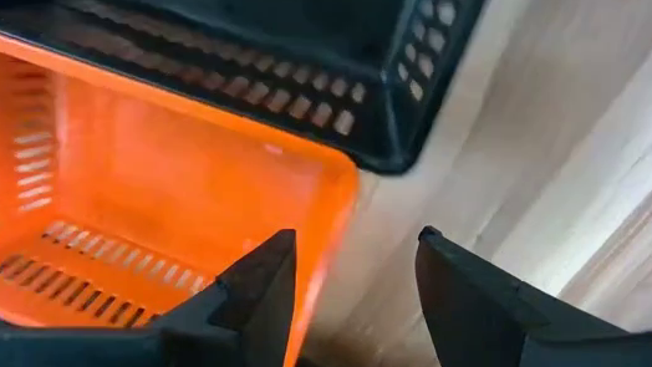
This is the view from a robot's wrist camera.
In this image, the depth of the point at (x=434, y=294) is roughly 0.086 m.
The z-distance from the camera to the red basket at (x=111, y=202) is 0.192 m.
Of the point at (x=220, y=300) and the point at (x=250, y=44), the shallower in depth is the point at (x=220, y=300).
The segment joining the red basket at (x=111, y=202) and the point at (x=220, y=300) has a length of 0.154 m.
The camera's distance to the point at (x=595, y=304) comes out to 0.166 m.
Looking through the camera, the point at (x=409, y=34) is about 0.136 m away.
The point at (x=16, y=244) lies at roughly 0.178 m from the camera.
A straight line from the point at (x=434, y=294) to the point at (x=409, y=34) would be 0.089 m long.
